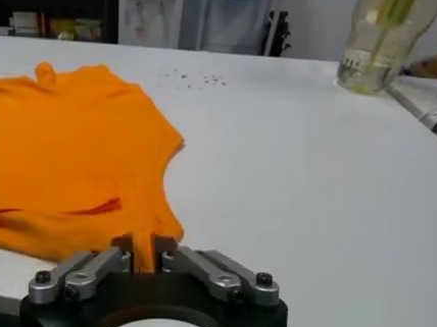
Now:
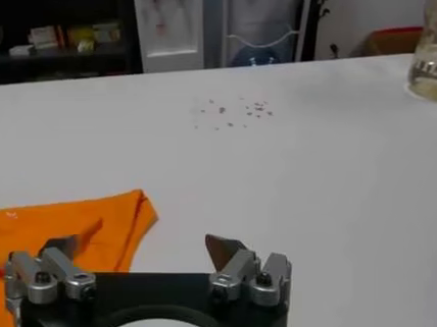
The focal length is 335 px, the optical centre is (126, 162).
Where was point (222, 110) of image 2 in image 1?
[183, 76]
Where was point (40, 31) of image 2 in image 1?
[22, 15]
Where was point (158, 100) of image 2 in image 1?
[130, 64]
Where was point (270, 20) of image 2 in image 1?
[239, 45]
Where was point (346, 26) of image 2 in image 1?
hidden
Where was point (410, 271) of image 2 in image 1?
[312, 187]
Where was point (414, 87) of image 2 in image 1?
[341, 82]
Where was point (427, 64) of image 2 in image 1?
[350, 60]
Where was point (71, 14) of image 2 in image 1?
[56, 5]
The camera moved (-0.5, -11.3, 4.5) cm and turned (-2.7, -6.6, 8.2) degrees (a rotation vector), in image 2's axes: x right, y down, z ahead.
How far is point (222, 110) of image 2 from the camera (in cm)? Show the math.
In image 1: (183, 76)
Lens distortion: small
Without the rotation = (183, 76) rotated by (2.7, 6.6, -8.2) degrees = (210, 46)
Shift in y = 46 - 110 = -64 px
Pixels from centre = 46 - 162 = -116 px
Depth = (focal length · move down - pixels from centre · move ahead) / shift = (335 · (-11.3) - (-116) · 4.5) / (-64) = (-3785.5 - (-522)) / (-64) = -3263.5 / (-64) = 51.0 cm
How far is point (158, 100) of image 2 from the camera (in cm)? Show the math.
In image 1: (130, 64)
Lens distortion: small
Without the rotation = (130, 64) rotated by (2.7, 6.6, -8.2) degrees = (154, 44)
Shift in y = 44 - 100 = -56 px
Pixels from centre = 44 - 162 = -118 px
Depth = (focal length · move down - pixels from centre · move ahead) / shift = (335 · (-11.3) - (-118) · 4.5) / (-56) = (-3785.5 - (-531)) / (-56) = -3254.5 / (-56) = 58.1 cm
